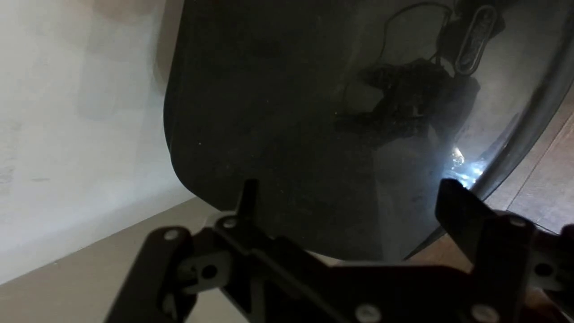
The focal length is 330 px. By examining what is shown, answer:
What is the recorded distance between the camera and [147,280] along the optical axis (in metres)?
0.087

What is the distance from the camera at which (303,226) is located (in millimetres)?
331

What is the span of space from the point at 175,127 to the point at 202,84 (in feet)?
0.170

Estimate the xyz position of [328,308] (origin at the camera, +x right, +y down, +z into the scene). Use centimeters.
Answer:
(0.9, 3.2, 7.1)

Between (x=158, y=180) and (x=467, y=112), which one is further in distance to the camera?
(x=158, y=180)

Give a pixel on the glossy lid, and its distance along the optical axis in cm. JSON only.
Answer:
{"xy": [278, 112], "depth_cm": 29.8}

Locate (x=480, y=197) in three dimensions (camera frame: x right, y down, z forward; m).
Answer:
(0.155, 0.028, 0.266)

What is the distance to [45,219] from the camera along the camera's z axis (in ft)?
1.439

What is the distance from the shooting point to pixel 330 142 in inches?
11.66

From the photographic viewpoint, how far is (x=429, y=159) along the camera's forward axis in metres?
0.271

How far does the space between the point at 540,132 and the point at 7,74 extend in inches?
18.05

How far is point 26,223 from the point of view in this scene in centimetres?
41.7

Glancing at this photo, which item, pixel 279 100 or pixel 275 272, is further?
pixel 279 100

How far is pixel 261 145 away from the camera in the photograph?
30.7 centimetres

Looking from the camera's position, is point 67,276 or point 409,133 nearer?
point 409,133

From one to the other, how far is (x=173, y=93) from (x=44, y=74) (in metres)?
0.142

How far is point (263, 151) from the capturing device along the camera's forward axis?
0.308 metres

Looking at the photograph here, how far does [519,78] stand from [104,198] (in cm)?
54.4
